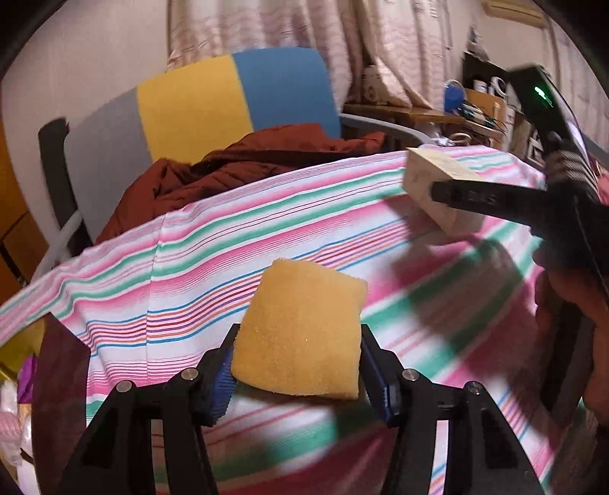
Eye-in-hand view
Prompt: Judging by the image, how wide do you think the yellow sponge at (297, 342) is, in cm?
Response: 5 cm

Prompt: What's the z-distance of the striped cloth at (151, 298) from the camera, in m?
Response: 0.18 m

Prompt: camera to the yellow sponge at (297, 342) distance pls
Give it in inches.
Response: 4 in

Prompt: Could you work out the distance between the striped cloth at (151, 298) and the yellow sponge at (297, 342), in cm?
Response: 15 cm

